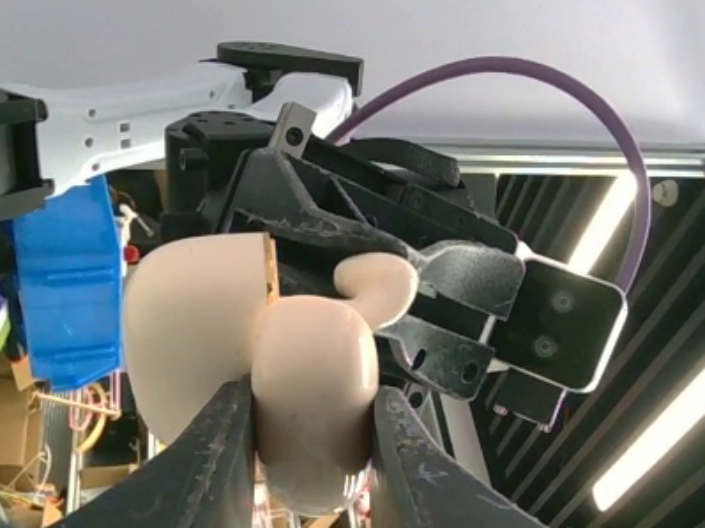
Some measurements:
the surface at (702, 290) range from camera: 318 cm
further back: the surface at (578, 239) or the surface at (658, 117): The surface at (578, 239)
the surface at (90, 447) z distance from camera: 411 cm
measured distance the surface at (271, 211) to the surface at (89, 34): 64 cm
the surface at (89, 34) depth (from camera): 75 cm
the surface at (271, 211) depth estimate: 20 cm
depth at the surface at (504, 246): 27 cm
